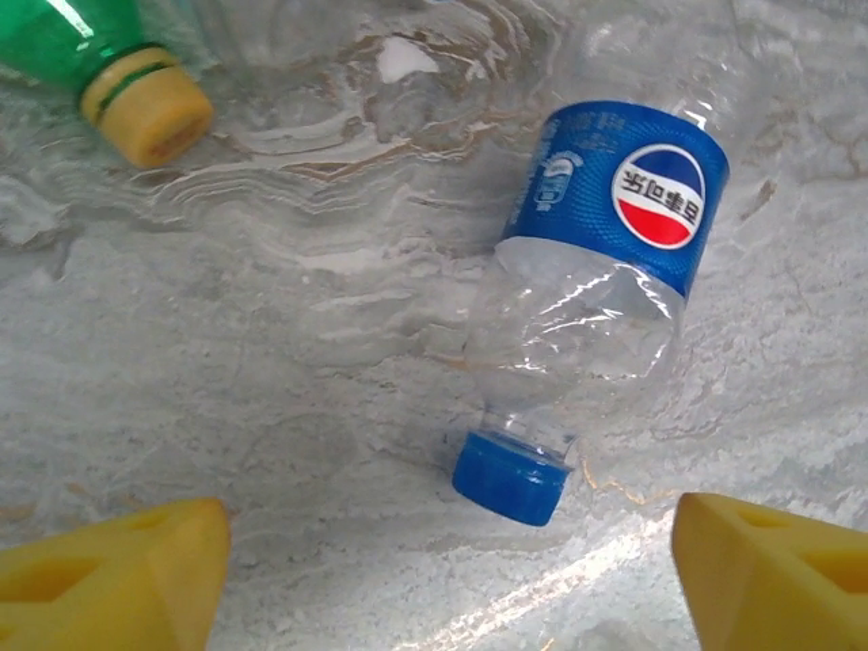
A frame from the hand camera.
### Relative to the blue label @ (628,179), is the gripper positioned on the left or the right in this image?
left

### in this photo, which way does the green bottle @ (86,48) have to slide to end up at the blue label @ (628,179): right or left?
right

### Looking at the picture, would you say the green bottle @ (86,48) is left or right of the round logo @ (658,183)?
left

